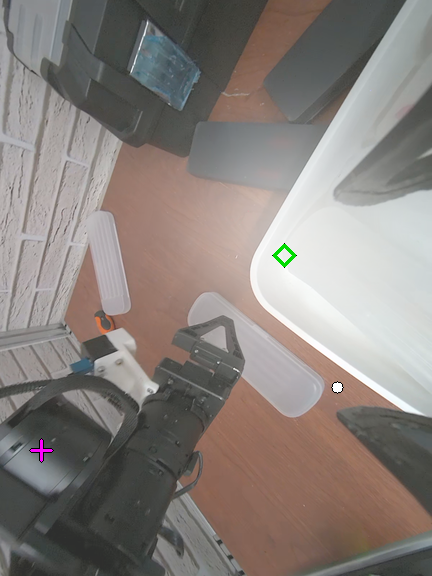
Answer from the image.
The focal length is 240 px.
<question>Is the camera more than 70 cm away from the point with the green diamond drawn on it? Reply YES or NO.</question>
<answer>NO</answer>
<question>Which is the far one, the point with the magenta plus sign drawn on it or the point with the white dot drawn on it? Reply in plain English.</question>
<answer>Of the point with the magenta plus sign drawn on it and the point with the white dot drawn on it, the more remote from the camera is the point with the white dot drawn on it.</answer>
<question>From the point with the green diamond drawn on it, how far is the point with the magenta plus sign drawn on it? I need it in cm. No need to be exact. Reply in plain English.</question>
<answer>The distance separating the point with the green diamond drawn on it and the point with the magenta plus sign drawn on it is roughly 26 cm.</answer>
